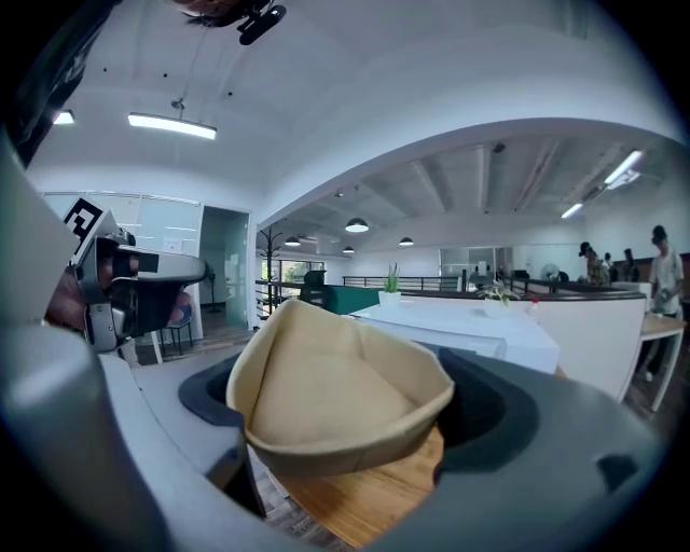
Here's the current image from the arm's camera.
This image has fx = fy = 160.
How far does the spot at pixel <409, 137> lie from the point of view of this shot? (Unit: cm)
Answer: 103.5 centimeters.
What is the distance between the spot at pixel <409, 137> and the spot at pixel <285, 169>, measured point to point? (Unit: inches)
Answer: 84.6 inches.
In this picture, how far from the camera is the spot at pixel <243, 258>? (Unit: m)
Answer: 2.856 meters.
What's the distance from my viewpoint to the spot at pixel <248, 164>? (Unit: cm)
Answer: 265.9 centimeters.
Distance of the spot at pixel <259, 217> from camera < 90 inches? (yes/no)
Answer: No.
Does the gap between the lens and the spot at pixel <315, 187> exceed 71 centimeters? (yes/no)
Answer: Yes.
